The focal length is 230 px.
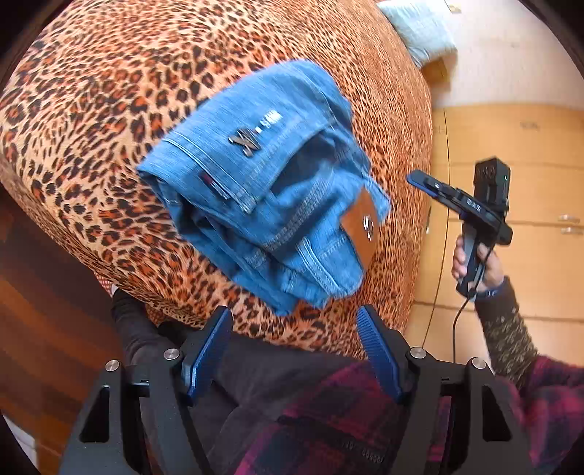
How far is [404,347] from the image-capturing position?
7.1cm

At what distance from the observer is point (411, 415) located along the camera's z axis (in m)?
0.039

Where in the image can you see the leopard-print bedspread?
(110,91)

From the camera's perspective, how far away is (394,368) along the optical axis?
0.201ft

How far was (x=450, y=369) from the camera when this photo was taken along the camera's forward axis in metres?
0.056

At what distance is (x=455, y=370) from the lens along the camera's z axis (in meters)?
0.055

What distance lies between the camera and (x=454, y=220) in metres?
0.823

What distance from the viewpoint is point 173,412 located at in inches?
1.57
